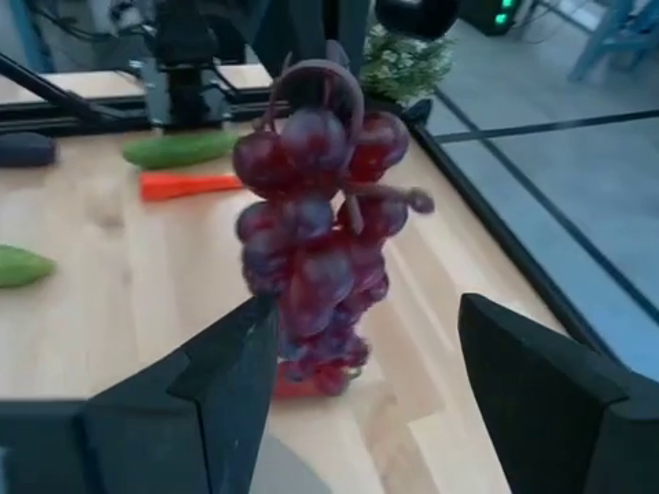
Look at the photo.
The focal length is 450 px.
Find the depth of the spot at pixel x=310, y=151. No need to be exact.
12 centimeters.
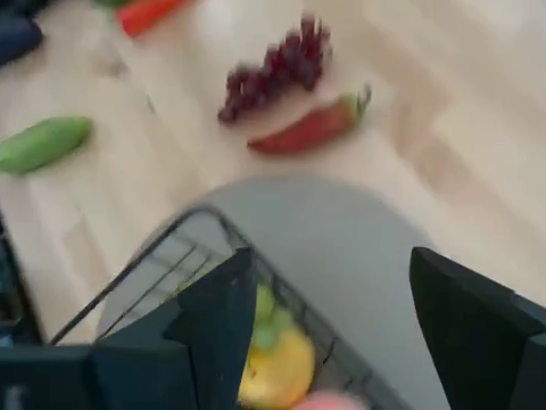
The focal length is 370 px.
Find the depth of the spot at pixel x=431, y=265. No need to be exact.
9 centimeters.
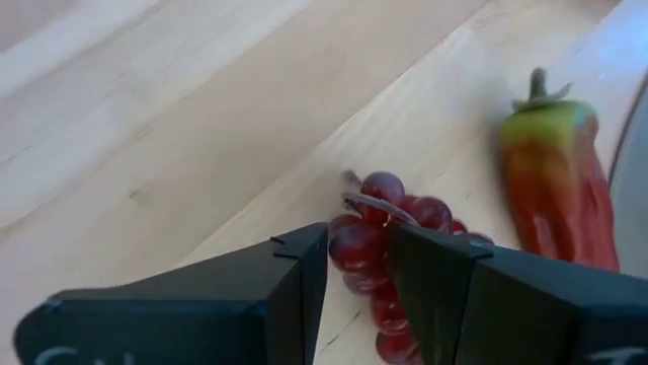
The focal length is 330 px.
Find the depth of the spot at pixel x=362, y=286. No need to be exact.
12 centimeters.
